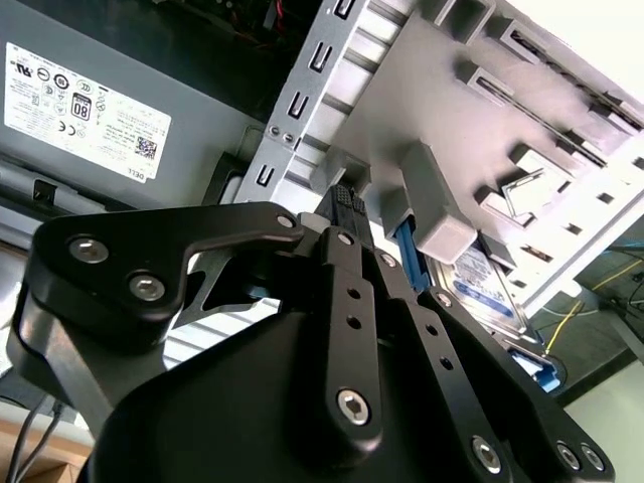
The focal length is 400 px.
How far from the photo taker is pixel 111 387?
2.56 inches

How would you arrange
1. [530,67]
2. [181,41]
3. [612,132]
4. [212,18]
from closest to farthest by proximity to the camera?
1. [181,41]
2. [212,18]
3. [530,67]
4. [612,132]

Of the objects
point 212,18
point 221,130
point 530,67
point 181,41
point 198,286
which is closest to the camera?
point 198,286

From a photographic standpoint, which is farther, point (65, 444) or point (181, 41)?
point (65, 444)

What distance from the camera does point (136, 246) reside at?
0.079 m

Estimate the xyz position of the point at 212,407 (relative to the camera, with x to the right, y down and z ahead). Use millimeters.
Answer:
(-17, 26, 61)

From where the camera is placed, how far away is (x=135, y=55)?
0.185 m

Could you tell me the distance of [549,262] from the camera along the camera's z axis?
0.421 metres

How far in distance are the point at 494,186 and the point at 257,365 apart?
13.90 inches

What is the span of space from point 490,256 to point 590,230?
12.1 centimetres

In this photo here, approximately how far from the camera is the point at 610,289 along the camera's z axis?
1.445m

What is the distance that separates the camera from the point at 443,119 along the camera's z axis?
34.0cm

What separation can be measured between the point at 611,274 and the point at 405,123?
1.458m

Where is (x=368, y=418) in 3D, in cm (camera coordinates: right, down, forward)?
(0.8, 2.9, 6.4)

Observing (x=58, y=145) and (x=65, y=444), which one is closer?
(x=58, y=145)

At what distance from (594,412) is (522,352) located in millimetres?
1857

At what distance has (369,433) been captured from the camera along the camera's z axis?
0.201 ft

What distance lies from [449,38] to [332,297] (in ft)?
0.954

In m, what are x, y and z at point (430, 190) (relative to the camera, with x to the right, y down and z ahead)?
(0.076, -0.034, 0.277)

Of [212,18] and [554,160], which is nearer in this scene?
[212,18]

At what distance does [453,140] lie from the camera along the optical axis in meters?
0.349

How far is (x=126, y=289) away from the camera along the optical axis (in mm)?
69

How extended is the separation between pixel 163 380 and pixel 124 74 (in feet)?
0.563
